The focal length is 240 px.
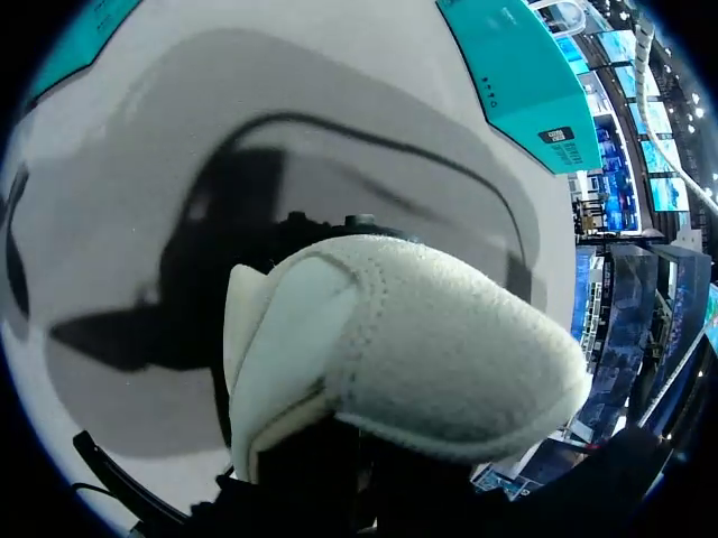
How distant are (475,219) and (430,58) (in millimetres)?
187

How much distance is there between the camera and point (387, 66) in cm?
15.6

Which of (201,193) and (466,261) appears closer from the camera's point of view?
(201,193)

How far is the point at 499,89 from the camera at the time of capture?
201 mm

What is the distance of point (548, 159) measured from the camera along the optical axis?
1.069ft

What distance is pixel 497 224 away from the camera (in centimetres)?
23.1

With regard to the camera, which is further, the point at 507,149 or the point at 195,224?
the point at 507,149

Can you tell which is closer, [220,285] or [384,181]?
[220,285]

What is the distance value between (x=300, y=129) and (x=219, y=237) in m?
0.076

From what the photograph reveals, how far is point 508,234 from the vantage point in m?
0.247

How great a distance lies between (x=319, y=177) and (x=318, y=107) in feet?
0.163

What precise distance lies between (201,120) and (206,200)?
0.048 metres

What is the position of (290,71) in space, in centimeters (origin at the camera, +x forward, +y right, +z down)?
(11.5, -4.9, -12.3)

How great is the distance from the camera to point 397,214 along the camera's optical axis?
0.158 m

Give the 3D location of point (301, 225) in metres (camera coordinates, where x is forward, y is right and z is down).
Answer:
(0.125, -0.034, -0.018)

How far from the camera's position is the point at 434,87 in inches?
7.29

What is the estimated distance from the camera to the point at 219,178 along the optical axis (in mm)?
101

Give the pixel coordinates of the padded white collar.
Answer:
[426,348]
